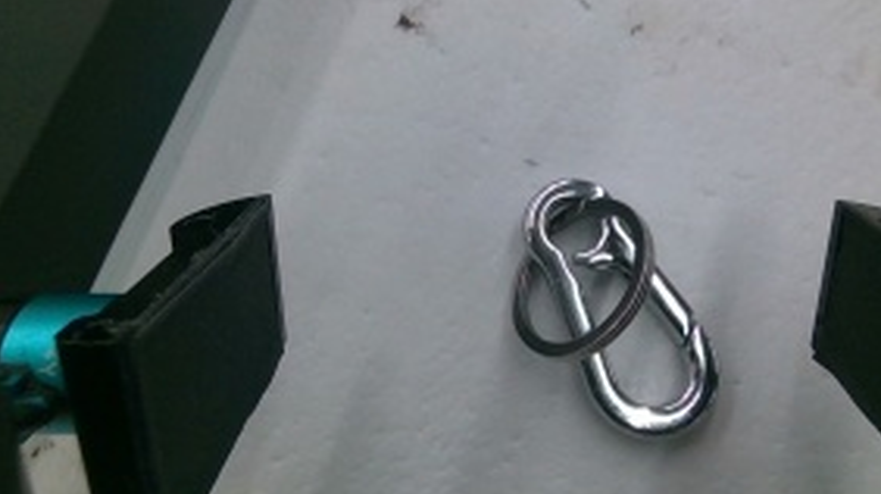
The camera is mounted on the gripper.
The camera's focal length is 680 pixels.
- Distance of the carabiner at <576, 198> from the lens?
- It's roughly 0.129 m from the lens.
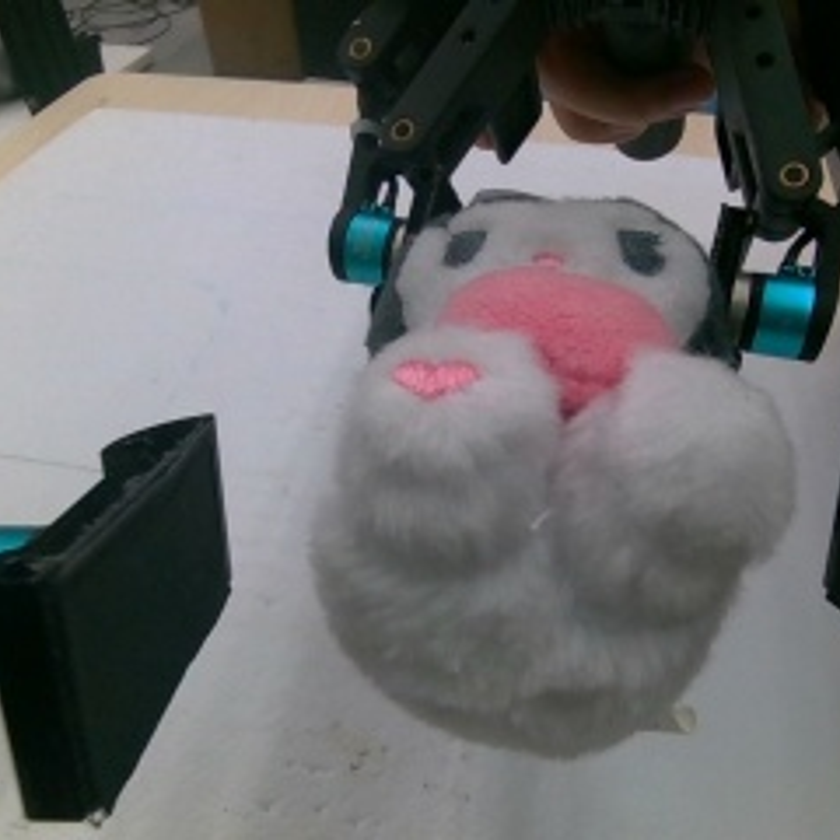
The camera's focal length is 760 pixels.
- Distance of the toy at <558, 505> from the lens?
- It's roughly 0.075 m from the lens.
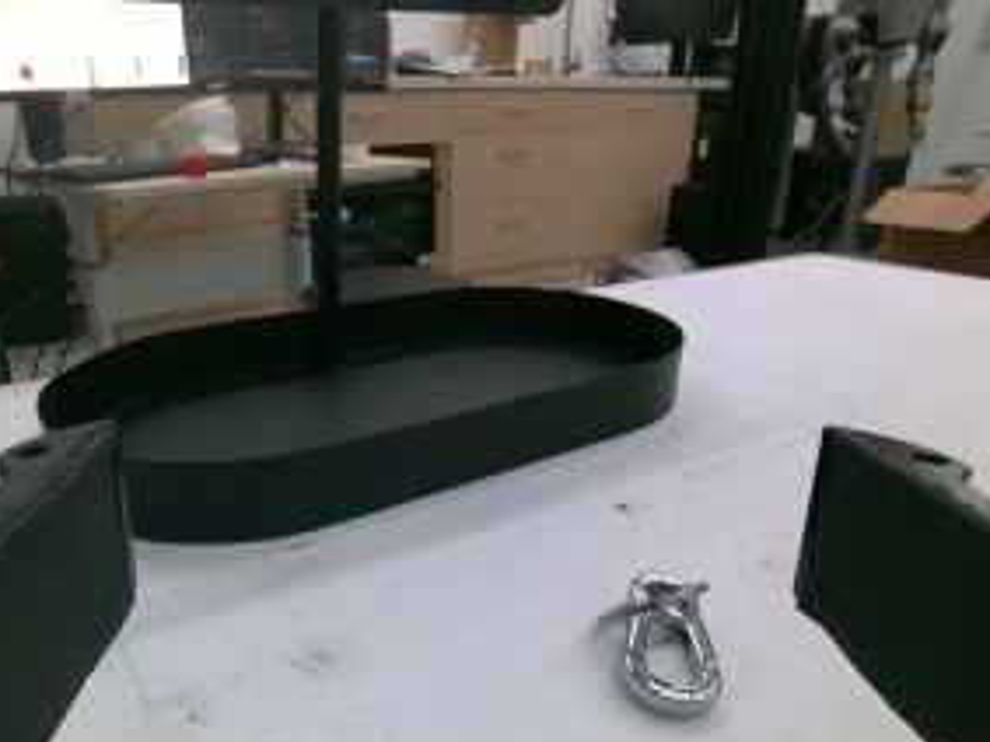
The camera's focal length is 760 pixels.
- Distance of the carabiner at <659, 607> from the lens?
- It's roughly 0.204 m from the lens.
